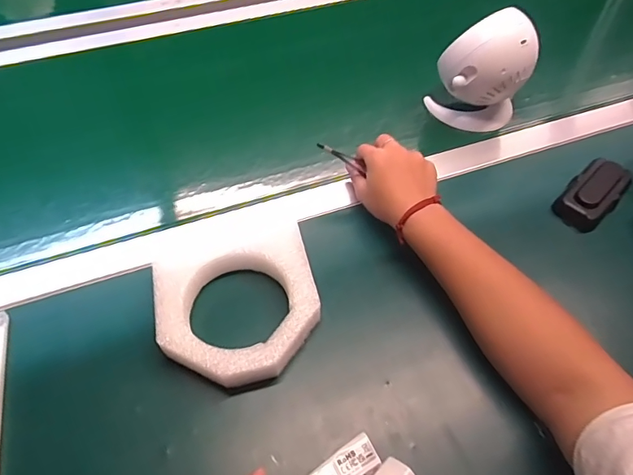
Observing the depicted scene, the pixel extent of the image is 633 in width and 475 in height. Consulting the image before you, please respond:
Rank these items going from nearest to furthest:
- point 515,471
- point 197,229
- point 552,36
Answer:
point 515,471 → point 197,229 → point 552,36

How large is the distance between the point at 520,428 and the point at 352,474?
155mm

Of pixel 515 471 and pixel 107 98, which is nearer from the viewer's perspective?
pixel 515 471

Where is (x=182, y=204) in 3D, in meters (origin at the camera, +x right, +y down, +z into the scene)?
(-0.154, -0.038, 0.523)

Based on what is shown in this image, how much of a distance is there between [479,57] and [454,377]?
365 mm

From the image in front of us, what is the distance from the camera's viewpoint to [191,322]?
0.433m

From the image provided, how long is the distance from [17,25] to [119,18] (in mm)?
176

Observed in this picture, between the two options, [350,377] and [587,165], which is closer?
[350,377]

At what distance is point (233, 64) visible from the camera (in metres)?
0.766

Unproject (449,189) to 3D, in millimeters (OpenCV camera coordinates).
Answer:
(173, -63, 590)

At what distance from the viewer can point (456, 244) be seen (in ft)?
1.412

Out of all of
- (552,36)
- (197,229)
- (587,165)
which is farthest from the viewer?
(552,36)

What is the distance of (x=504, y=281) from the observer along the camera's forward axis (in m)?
0.406

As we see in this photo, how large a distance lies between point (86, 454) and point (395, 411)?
27.2 centimetres

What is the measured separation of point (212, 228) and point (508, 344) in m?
0.316

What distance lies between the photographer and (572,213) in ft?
1.666

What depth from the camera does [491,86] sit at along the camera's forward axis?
1.777 feet

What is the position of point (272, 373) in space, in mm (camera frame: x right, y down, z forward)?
(-38, 119, 398)

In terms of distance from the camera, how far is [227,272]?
44.6 cm

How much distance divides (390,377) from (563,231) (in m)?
0.271

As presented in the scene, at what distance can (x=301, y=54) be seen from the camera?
0.749 metres

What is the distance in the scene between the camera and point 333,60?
733 mm

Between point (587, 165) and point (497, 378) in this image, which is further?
point (587, 165)
